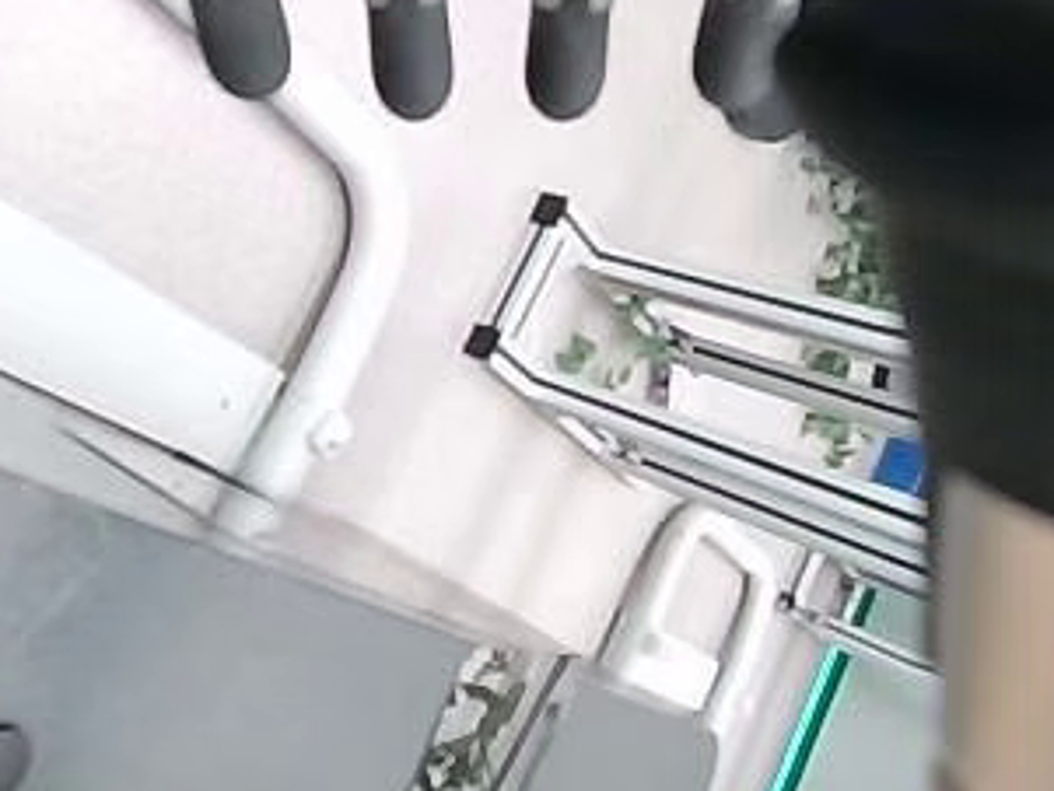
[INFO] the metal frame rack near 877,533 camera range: 118.2 centimetres
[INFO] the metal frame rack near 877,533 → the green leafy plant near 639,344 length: 36.2 centimetres
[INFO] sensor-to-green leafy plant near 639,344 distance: 134.5 centimetres
